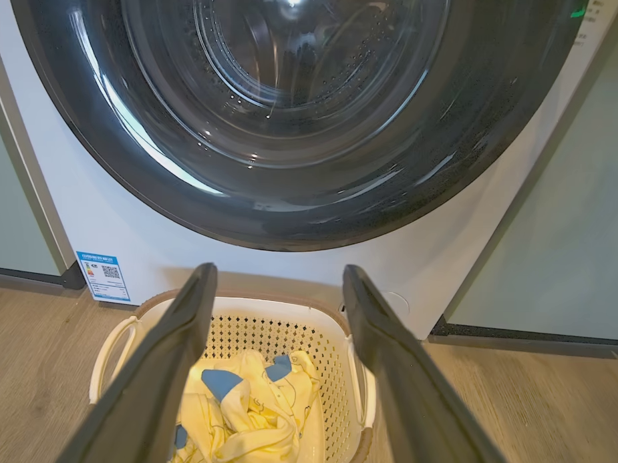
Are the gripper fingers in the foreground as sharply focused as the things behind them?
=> No, the gripper fingers look blurrier than the things behind them.
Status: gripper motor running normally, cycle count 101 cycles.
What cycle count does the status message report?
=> The status message reports a count of 101 cycles.
Give me the depth of the big white washing machine seen at 119,221.
=> 44 cm
What's the z-distance of the point at 282,164 from the camera?
=> 38 cm
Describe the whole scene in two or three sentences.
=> A white front-loading washing machine with a large dark round door stands on a wood-look floor. In front of it is a pale basket with small holes, holding yellow fabric with some blue parts. Two dark gripper fingers reach in from the bottom of the view.
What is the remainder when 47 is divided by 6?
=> The remainder is 5.
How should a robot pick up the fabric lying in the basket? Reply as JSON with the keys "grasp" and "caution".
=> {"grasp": "pinch a raised fold of the fabric and lift it straight up", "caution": "avoid catching the fingers on the basket's rim or holes"}
